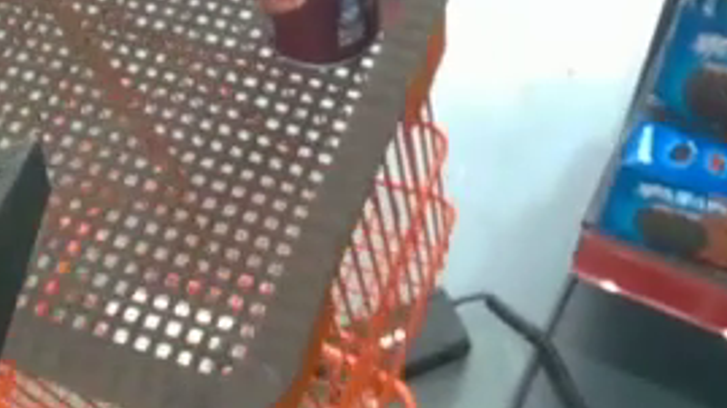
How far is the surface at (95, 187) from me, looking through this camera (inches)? Looks like 16.1 in.
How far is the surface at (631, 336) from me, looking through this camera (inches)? Looks like 40.1 in.
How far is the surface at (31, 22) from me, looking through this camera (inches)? Looks like 18.3 in.
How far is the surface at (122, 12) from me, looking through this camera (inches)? Looks like 18.4 in.
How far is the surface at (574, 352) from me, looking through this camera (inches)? Looks like 39.8 in.
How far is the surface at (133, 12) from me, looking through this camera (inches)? Looks like 18.4 in.
